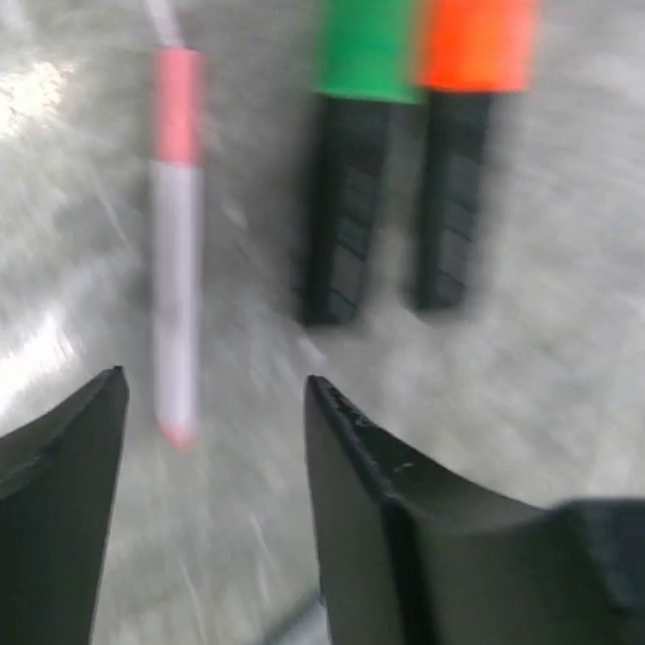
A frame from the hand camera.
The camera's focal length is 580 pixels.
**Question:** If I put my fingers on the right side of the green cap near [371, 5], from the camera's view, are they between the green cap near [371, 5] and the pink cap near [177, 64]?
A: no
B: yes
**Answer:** A

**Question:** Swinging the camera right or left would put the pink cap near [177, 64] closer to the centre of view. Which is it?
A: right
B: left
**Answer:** B

